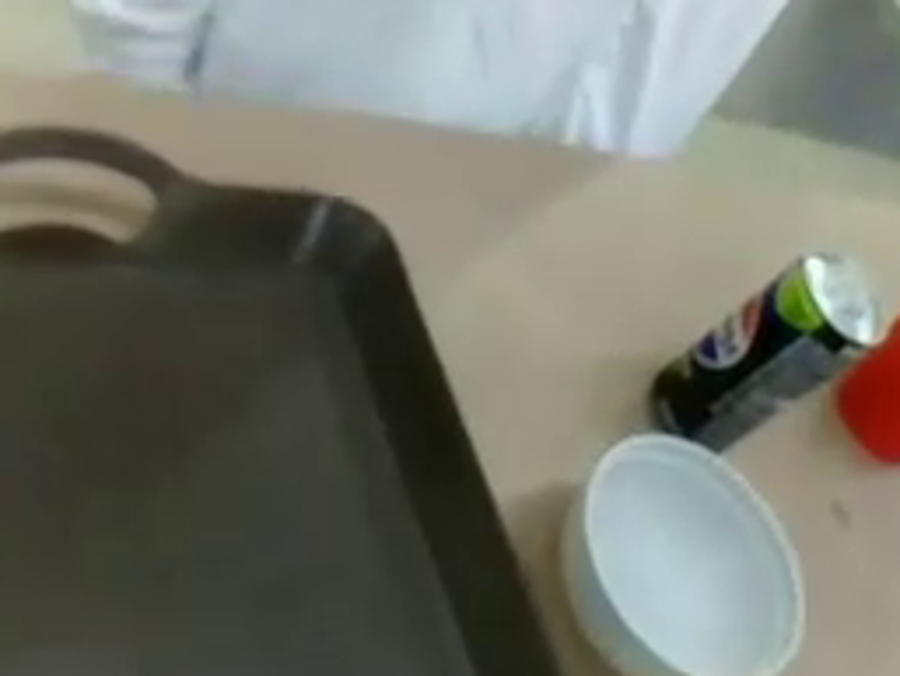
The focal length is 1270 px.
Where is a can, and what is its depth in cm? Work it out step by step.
Pixel: (814, 316)
Edge pixels: (733, 314), (797, 393)
Span in pixels = √((797 − 733)² + (393 − 314)²) = 102 px
True span ≈ 4.6 cm
Distance from the camera = focal length × true span ÷ span in pixels = 1270 × 4.6 ÷ 102 = 57.3 cm
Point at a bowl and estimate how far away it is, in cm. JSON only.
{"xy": [681, 569], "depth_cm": 55.7}
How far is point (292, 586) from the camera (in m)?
0.438
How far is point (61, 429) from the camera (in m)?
0.407
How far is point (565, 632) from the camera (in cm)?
51.2
